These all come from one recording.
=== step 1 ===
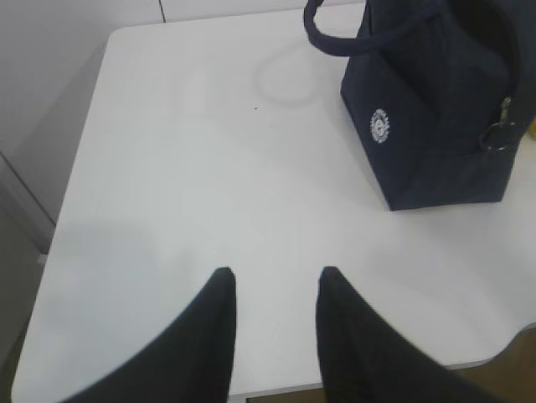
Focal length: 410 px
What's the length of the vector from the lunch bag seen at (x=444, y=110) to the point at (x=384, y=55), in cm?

7.8 centimeters.

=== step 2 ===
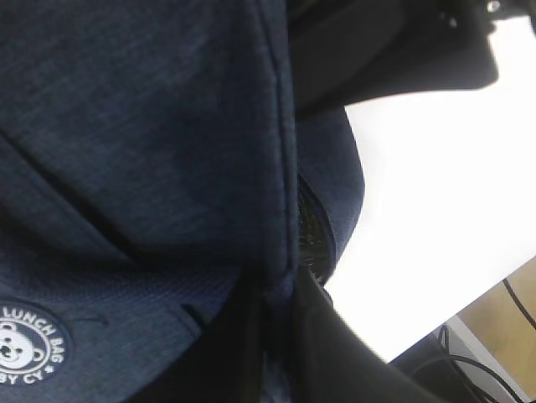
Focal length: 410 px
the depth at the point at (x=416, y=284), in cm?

32.9 centimeters.

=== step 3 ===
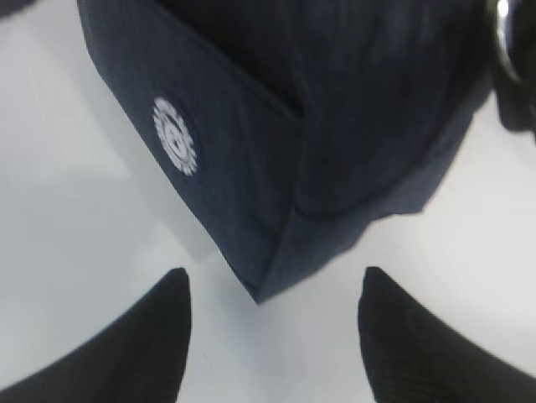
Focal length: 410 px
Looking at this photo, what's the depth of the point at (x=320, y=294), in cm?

26.4 centimeters.

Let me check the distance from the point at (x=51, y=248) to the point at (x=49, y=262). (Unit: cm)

0.8 centimeters.

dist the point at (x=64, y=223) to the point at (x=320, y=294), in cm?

16.5 centimeters.

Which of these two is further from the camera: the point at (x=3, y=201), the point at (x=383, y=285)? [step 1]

The point at (x=3, y=201).

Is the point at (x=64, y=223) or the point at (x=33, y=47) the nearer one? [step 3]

The point at (x=64, y=223).

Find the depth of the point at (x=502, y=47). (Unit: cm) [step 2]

32.1 centimeters.

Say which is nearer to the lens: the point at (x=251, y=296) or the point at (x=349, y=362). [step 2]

The point at (x=349, y=362).

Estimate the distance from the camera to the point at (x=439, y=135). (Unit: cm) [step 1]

27.3 centimeters.

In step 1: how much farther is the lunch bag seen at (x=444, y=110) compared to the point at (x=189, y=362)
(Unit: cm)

18.7 centimeters.

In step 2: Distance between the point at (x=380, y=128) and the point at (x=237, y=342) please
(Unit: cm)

25.3 centimeters.

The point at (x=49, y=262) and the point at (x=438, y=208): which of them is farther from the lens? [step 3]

The point at (x=438, y=208).

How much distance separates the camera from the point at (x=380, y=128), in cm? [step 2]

30.4 centimeters.

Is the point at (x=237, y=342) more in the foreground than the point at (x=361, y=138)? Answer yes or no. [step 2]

Yes.

